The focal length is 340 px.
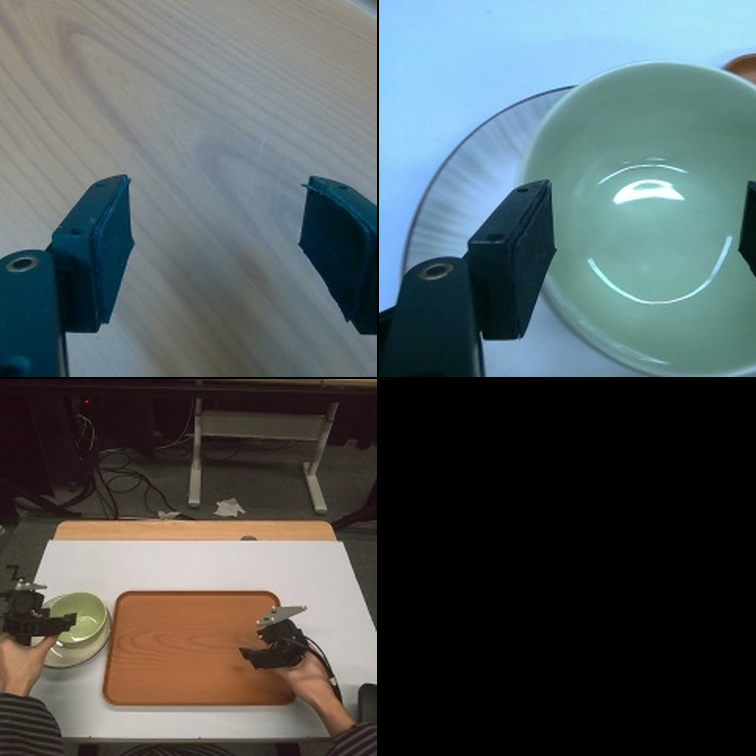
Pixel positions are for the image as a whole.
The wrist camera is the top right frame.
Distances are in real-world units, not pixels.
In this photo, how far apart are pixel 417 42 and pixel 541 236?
7.74 inches

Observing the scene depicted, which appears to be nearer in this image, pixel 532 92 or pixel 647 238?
pixel 647 238

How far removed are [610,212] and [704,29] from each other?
0.524 feet

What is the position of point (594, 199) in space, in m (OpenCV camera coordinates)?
(0.015, 0.005, 0.183)

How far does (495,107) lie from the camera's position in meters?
0.215

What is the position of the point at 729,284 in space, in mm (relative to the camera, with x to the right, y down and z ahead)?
(80, 48, 158)

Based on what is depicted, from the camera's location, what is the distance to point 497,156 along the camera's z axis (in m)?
0.190

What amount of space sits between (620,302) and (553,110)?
9.6cm

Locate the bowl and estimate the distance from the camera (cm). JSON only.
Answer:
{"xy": [676, 219], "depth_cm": 18.1}

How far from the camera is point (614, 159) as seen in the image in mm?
177

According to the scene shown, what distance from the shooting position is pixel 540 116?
194 millimetres

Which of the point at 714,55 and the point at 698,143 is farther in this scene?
the point at 714,55

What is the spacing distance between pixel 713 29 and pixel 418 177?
0.724ft

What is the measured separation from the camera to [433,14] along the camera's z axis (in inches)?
9.44

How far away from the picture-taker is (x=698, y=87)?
5.65 inches

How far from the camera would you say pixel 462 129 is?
0.211m

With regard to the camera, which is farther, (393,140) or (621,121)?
(393,140)

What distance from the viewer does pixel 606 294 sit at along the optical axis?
166 mm
